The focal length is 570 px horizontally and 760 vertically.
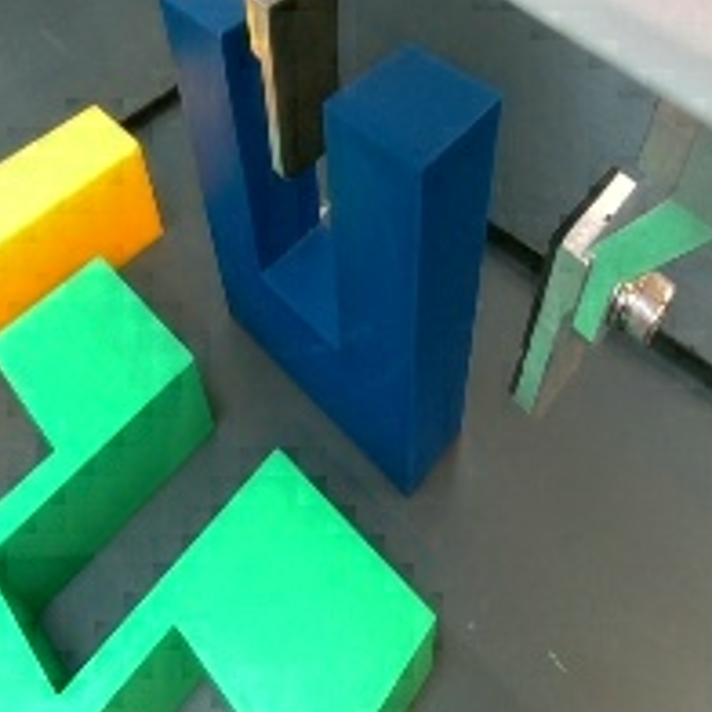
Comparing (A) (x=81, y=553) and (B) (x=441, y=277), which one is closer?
(B) (x=441, y=277)

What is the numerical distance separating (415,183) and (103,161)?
0.167m

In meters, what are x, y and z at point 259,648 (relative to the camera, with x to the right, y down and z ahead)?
(-0.024, 0.054, 0.140)

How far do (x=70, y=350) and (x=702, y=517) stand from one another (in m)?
0.216

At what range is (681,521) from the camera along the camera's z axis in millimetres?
184

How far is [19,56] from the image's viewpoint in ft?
0.927

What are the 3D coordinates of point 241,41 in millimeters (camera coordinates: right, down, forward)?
(-31, -65, 158)

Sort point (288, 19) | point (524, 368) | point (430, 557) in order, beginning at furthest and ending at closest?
point (430, 557)
point (288, 19)
point (524, 368)

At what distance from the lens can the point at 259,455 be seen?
20.5cm

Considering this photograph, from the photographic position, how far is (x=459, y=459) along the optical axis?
0.200 m

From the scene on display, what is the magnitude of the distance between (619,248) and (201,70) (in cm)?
12.5

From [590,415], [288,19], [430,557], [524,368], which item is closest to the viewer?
[524,368]

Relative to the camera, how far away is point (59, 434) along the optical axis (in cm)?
17.6

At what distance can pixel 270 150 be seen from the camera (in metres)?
0.182

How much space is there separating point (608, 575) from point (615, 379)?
0.063 metres

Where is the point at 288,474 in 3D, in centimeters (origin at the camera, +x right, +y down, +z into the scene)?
(-1.9, 2.6, 16.5)

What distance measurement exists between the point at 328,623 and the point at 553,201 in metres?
0.162

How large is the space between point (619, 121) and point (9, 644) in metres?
0.243

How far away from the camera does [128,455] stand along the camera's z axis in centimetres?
18.4

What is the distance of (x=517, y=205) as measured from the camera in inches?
9.56

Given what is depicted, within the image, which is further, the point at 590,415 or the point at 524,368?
the point at 590,415

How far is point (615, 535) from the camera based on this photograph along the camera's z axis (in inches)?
7.19

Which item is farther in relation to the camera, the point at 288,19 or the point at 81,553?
the point at 81,553
